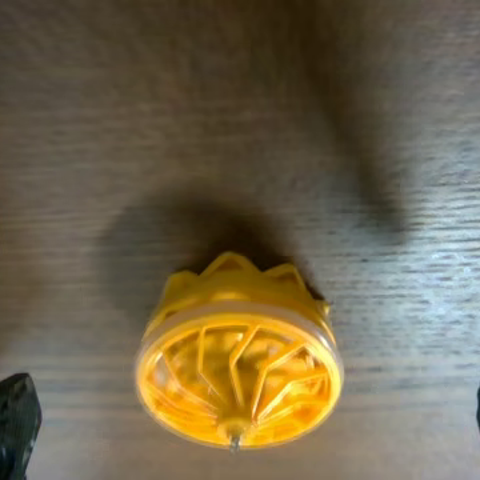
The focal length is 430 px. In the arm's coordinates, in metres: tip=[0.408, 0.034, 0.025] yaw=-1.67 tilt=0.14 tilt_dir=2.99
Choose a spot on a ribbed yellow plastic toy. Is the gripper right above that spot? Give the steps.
Ribbed yellow plastic toy: at (240, 364)
Spot straight below the gripper: (246, 375)
Error right in the image: about -0.001 m
Error up in the image: about 0.001 m
Image right, in the arm's axes = (cos(yaw), sin(yaw)) = (cos(-1.67), sin(-1.67)) = (-0.099, -0.995)
Image up, in the arm's axes = (-sin(yaw), cos(yaw)) = (0.995, -0.099)
Move = error right * image right + error up * image up = -0.001 * (-0.099, -0.995) + 0.001 * (0.995, -0.099) = (0.001, 0.001) m
New position = tip + move = (0.408, 0.034) + (0.001, 0.001) = (0.409, 0.035) m
Length of the move = sqrt(0.001^2 + 0.001^2) = 0.001 m
Lined up (within 0.02 m)? 0.001 < 0.02, so yes
